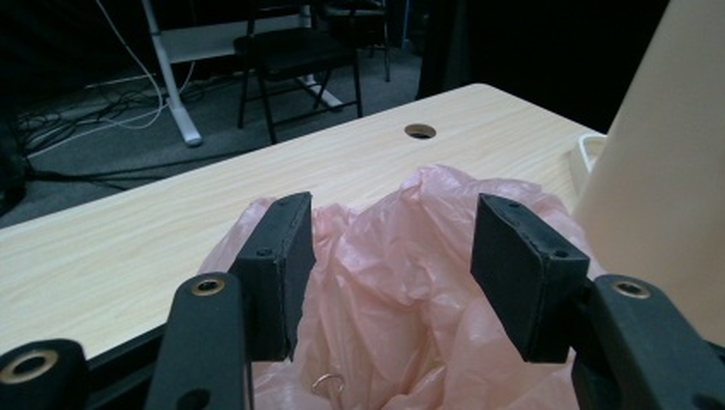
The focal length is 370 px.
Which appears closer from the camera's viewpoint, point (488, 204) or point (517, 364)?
point (488, 204)

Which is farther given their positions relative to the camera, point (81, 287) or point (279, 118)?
point (279, 118)

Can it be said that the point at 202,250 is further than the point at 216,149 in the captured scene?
No

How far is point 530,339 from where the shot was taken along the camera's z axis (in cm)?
7.8

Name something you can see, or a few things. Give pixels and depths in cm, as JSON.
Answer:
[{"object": "bag", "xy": [402, 291], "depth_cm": 23.7}, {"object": "bin wall", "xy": [659, 171], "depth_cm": 16.2}]

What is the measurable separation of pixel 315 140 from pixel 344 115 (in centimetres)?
141.8

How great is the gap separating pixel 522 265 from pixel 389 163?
0.437m

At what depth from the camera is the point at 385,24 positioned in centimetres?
217.3

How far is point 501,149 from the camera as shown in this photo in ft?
1.815

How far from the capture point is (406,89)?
2.198m

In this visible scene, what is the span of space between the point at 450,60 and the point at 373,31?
102.5cm

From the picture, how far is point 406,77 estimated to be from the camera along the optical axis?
92.38 inches

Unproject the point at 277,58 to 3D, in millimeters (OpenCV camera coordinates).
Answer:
(-315, -548, 1385)

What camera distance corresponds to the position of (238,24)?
1.838 metres

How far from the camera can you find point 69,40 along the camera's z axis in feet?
5.555

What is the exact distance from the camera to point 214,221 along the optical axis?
410 millimetres

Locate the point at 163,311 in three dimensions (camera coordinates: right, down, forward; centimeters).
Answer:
(-17.4, 9.3, 32.3)

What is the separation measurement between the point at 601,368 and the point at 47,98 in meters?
2.369
